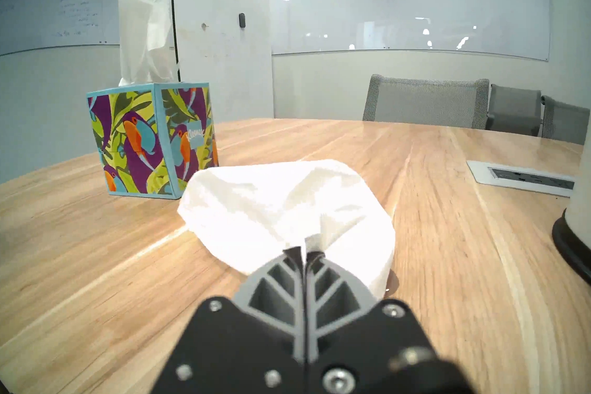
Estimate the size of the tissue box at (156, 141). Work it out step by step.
Real span ≈ 14.7 cm
Edge pixels: (98, 149), (214, 134)
Apparent span = √((214 − 98)² + (149 − 134)²) = 117 px
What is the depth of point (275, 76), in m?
2.965
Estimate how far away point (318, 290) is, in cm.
9.3
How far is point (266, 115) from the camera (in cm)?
283.0
